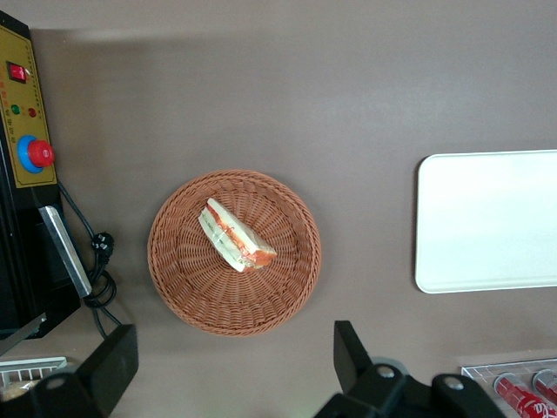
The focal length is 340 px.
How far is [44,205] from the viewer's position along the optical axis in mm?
542

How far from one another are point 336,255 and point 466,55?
1.388 feet

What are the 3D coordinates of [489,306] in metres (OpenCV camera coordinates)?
(0.414, 0.184, 0.666)

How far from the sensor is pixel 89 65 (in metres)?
0.565

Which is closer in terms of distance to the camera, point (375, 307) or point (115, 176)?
point (115, 176)

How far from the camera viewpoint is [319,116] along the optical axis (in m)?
0.595

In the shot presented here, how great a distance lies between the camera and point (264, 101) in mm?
586

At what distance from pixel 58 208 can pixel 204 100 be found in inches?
12.34

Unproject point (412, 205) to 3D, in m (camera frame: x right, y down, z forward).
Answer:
(0.244, -0.014, 0.627)

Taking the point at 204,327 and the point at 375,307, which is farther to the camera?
the point at 375,307

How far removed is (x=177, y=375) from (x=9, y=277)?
34.9cm

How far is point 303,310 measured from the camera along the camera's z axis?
0.651m

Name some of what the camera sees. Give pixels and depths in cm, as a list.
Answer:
- round reddish-brown basket [175,278]: 60.3 cm
- cream tray [487,221]: 63.6 cm
- sandwich [235,238]: 51.6 cm

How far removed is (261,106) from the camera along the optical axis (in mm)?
588

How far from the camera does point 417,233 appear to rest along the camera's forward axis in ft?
2.079

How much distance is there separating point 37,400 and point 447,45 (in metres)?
0.699

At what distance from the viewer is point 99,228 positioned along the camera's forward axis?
1.998 feet
